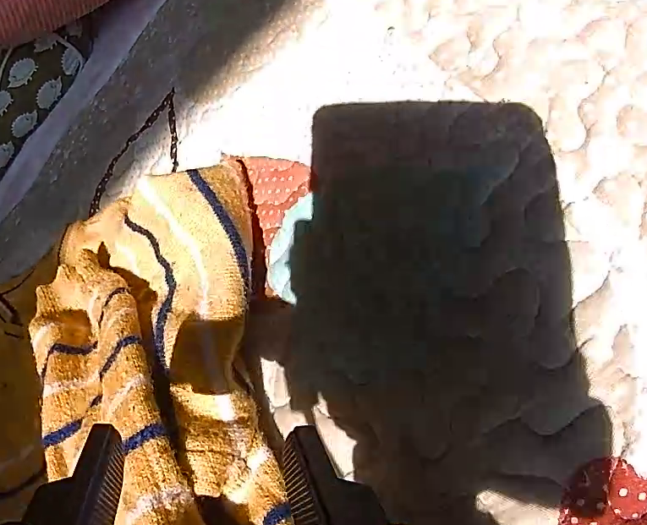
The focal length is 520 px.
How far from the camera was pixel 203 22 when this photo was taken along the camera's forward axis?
13.83 inches

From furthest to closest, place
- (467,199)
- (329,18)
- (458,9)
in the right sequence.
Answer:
(329,18) → (458,9) → (467,199)

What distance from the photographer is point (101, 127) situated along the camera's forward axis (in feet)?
1.354

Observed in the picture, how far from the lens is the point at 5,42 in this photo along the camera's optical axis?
0.413 m

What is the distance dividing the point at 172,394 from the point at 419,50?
6.70 inches

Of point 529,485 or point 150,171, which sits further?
point 150,171

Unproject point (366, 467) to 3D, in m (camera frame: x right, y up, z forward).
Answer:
(0.016, -0.064, 0.157)

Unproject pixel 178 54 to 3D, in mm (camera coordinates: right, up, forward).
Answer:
(-100, 156, 355)

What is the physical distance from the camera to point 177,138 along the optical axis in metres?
0.303

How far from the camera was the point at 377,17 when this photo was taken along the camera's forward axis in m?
0.233

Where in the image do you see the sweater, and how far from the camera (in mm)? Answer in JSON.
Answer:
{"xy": [178, 395], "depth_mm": 152}

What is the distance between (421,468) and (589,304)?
0.227 ft

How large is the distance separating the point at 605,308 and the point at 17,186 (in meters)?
0.604

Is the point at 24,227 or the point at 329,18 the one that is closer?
the point at 329,18

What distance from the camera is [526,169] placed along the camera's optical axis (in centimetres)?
16.5

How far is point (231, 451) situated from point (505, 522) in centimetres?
8.5

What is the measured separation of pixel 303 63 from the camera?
0.832 ft

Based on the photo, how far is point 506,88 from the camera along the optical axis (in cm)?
18.0
